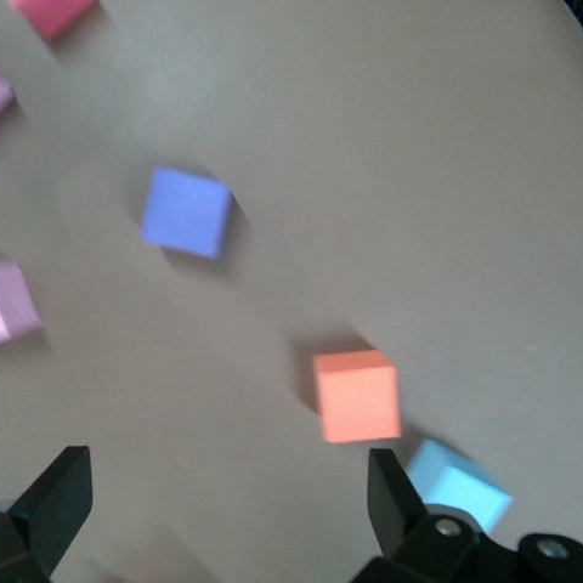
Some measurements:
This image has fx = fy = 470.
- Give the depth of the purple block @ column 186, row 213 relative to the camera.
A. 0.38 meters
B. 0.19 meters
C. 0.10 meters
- A
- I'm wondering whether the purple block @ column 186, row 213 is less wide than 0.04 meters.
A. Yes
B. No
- B
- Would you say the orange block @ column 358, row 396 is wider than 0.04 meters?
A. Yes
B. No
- A
